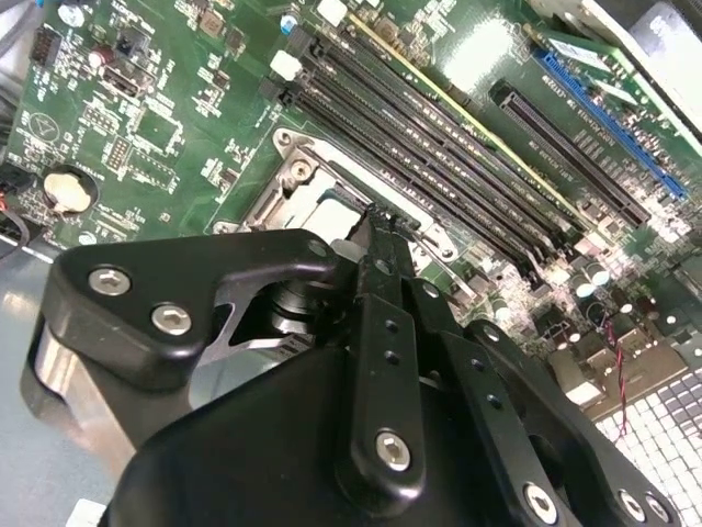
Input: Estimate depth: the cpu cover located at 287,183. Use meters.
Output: 0.19
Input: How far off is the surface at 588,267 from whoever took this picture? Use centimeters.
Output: 21
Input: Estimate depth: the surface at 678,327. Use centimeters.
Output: 21
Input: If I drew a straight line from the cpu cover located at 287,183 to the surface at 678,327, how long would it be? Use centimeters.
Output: 20
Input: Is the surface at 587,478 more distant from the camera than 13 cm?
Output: No.
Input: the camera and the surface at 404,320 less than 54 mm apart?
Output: No.
